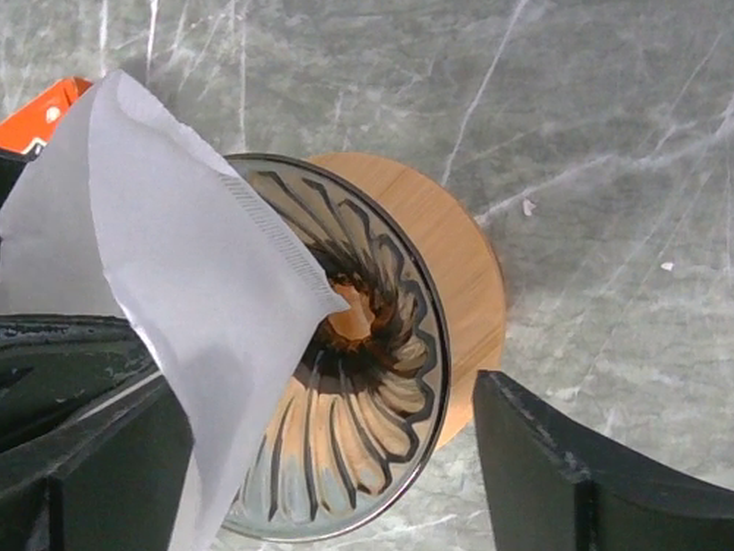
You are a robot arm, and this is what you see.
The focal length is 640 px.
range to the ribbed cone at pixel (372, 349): 232 mm.
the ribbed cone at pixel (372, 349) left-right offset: 10 mm right.
